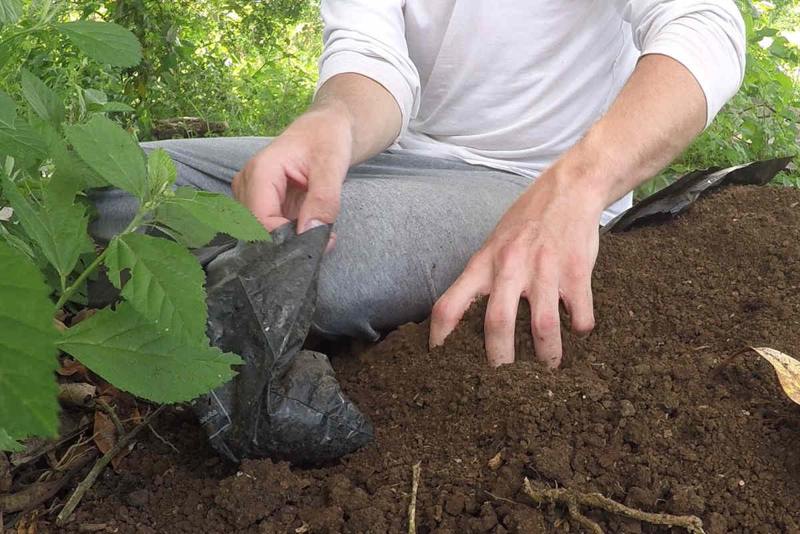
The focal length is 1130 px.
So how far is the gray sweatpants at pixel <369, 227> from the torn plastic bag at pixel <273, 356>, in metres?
0.293 metres
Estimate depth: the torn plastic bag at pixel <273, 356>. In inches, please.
37.7 inches
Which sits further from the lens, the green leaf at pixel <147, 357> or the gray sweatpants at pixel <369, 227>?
The gray sweatpants
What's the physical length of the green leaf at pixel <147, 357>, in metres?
0.121 metres
